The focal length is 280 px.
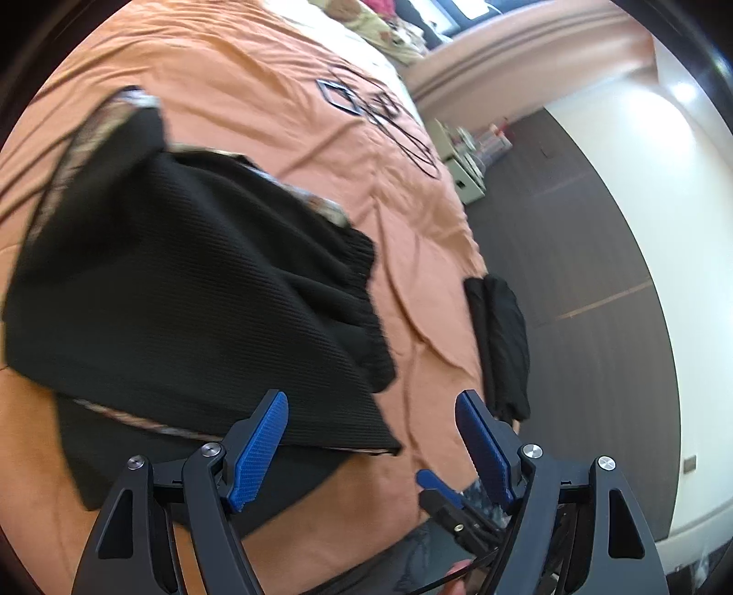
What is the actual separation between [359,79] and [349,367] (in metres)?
0.726

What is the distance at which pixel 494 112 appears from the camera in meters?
1.199

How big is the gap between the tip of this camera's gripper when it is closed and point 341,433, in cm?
7.2

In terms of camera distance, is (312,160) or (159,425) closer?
(159,425)

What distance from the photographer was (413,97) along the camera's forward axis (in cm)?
115.9

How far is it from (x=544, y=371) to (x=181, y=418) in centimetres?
150.4

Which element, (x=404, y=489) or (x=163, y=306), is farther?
(x=404, y=489)

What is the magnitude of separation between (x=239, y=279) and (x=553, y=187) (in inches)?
66.07

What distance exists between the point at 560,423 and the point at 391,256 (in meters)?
1.354

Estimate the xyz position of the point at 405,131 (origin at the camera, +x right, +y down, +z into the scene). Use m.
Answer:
(0.089, -0.452, 0.571)

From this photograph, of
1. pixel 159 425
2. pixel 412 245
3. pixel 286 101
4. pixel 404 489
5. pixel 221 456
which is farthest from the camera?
pixel 412 245

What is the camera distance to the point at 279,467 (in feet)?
0.522

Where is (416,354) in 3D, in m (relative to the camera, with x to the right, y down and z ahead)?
(0.058, 0.044, 0.336)

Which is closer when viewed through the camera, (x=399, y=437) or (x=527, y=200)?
(x=399, y=437)

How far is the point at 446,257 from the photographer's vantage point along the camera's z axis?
530 millimetres

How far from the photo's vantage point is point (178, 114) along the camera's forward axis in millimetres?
185

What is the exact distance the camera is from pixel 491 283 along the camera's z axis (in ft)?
1.683

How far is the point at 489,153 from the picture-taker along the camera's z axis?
53.23 inches

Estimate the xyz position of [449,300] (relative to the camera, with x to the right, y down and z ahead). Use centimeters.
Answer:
(13.7, -2.9, 46.4)

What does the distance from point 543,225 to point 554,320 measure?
0.516 m

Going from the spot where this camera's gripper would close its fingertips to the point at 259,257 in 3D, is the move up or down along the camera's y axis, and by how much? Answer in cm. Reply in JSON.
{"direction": "up", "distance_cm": 7.0}

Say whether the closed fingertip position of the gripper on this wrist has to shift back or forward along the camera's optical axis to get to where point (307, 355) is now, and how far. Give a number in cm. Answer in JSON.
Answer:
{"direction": "forward", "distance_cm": 4.5}

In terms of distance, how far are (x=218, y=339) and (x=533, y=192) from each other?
1691 millimetres

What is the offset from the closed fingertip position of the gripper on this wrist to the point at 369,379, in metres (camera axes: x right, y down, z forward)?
(0.001, 0.015, 0.097)

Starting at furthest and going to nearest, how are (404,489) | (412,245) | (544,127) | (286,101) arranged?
(544,127) → (412,245) → (286,101) → (404,489)

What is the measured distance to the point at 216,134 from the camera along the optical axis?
218mm

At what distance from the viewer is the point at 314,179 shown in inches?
12.21
